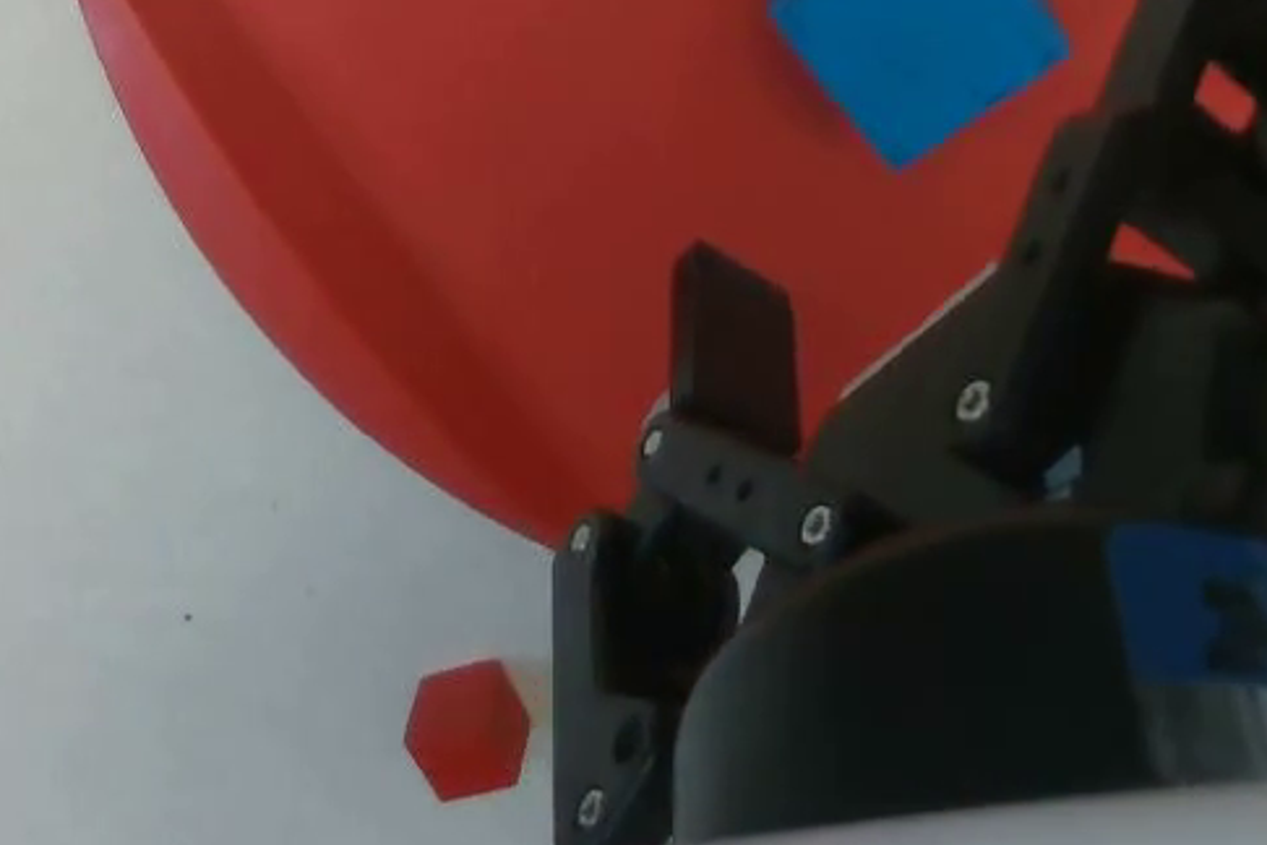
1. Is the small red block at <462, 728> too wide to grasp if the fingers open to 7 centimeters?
no
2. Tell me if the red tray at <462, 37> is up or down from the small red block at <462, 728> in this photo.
up
